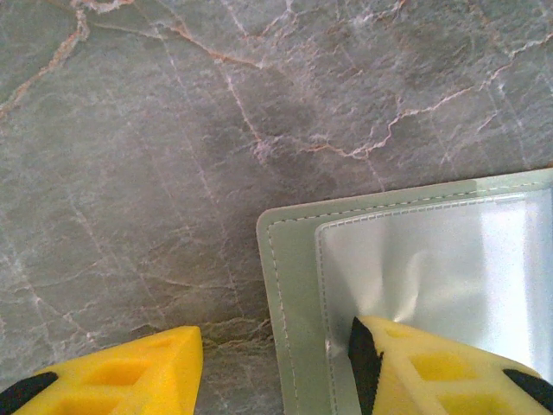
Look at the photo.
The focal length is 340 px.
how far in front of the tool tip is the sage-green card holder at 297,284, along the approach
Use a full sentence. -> Along the tool axis, the sage-green card holder at 297,284 sits beyond the tool tip by 6 millimetres.
